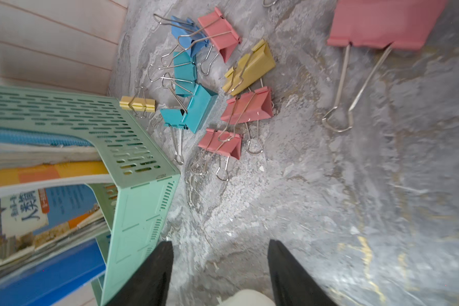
Need to align with the pink binder clip at 374,23: what's my horizontal and vertical correction? Roughly is fine. Answer in a sentence.
=> Translate 96 millimetres to the right and 107 millimetres up.
my fingertips and the yellow clip at 259,64: how far apart? Roughly is fine. Tell me briefly.
=> My estimate: 146 millimetres.
Please report the left/right offset of the green organizer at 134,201 from the gripper. Roughly is fine. Tell me briefly.
=> From here, 118 millimetres to the left.
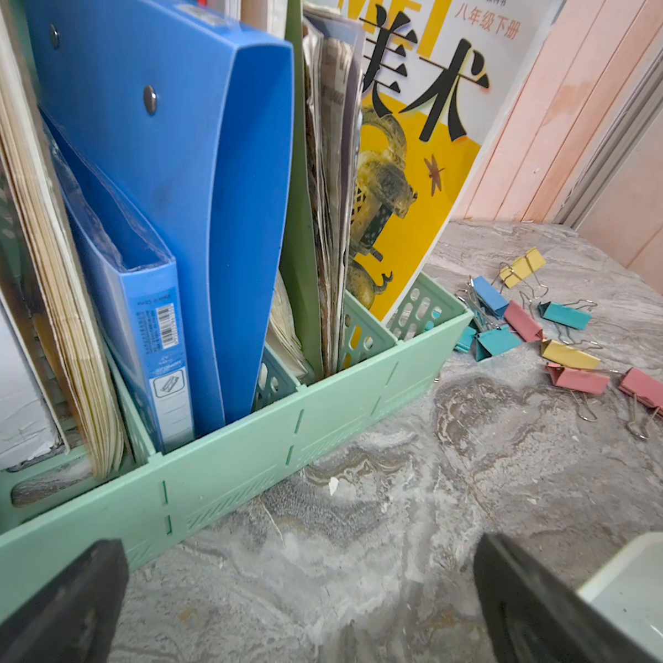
Need to align with the blue folder at 196,159: what's my horizontal and vertical correction? Roughly is fine. Answer in a sentence.
=> Translate 30 millimetres to the left and 83 millimetres up.
my fingertips and the pink binder clip at 521,321: how far apart? Roughly is fine. Tell me briefly.
=> My estimate: 423 millimetres.
Please report the left/right offset of the yellow clip at 558,353 from the gripper. Roughly is fine. Tell me briefly.
=> From here, 273 millimetres to the right.
